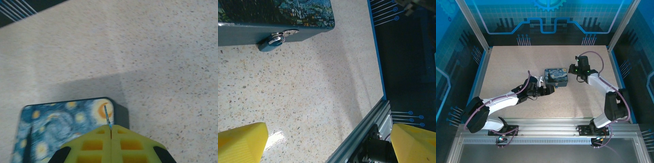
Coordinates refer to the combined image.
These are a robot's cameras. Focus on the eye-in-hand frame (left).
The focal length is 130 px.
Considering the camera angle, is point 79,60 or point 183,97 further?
point 79,60

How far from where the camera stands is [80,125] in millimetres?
176

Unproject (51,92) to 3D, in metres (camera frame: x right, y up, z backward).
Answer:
(-0.138, -0.022, -0.317)

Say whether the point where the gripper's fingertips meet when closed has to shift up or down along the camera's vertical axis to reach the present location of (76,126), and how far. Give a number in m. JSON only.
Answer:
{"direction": "down", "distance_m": 0.023}

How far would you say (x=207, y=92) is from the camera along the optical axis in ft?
0.640

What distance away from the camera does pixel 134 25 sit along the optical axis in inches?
11.10

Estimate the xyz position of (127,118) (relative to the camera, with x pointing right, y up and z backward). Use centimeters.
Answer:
(3.0, -5.9, -22.3)

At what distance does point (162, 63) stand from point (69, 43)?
0.766ft

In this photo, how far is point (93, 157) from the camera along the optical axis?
0.060m

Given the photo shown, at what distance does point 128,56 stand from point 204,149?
0.625ft

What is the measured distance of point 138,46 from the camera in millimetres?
263

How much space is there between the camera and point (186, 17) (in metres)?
0.243

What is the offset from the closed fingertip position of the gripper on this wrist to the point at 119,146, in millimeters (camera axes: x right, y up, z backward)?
(4, 4, 29)

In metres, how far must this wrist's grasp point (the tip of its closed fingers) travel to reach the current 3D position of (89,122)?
0.085

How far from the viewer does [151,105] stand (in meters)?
0.220

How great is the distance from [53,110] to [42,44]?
26.9cm

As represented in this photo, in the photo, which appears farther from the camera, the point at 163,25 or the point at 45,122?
the point at 163,25

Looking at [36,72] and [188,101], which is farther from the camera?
[36,72]

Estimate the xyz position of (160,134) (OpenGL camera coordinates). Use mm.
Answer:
(78, -79, -202)

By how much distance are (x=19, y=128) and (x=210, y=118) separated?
291mm

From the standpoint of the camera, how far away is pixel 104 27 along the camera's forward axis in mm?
314

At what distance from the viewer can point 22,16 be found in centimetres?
47.4

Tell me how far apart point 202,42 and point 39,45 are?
0.404 metres

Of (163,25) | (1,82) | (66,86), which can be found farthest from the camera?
(1,82)

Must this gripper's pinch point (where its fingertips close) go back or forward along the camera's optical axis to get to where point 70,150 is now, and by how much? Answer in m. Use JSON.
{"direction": "back", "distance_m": 0.032}

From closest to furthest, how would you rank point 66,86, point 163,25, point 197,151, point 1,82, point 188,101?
point 197,151, point 188,101, point 163,25, point 66,86, point 1,82

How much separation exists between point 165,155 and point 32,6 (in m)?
0.547
